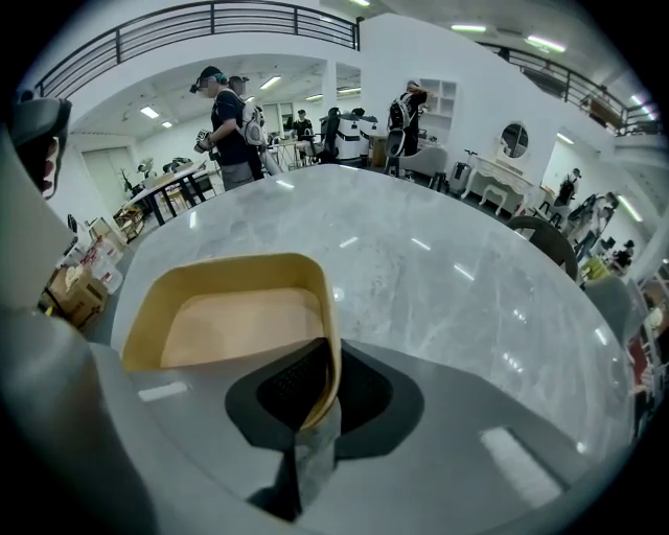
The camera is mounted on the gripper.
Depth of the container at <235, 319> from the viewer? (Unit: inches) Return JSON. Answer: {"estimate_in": 4.4}
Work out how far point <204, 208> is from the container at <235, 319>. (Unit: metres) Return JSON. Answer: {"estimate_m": 0.340}
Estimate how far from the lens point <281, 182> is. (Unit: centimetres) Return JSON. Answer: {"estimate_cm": 37.6}
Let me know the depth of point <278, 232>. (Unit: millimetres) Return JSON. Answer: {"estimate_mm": 217}
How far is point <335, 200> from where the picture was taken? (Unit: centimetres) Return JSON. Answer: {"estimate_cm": 28.6}
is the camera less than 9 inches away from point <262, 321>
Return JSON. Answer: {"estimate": true}
